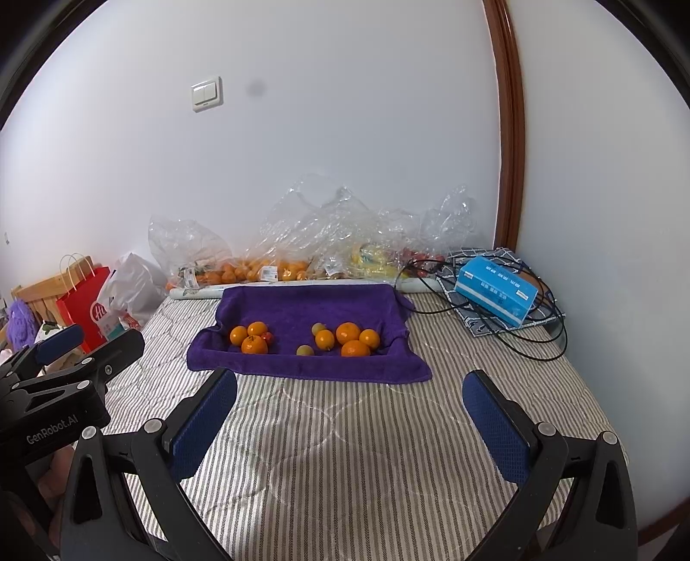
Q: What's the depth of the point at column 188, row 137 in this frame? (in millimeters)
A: The point at column 188, row 137 has a depth from the camera of 521 millimeters.
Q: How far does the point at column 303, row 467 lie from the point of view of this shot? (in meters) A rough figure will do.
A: The range from the camera to the point at column 303, row 467 is 0.26 meters.
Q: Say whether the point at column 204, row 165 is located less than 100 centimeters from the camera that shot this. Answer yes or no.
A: Yes.
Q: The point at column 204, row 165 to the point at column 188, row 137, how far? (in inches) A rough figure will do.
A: The vector from the point at column 204, row 165 to the point at column 188, row 137 has a length of 4 inches.
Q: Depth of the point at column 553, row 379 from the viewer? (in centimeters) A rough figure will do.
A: Looking through the camera, the point at column 553, row 379 is about 33 centimeters away.
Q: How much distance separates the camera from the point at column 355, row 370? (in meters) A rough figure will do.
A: From where the picture was taken, the point at column 355, row 370 is about 0.37 meters away.
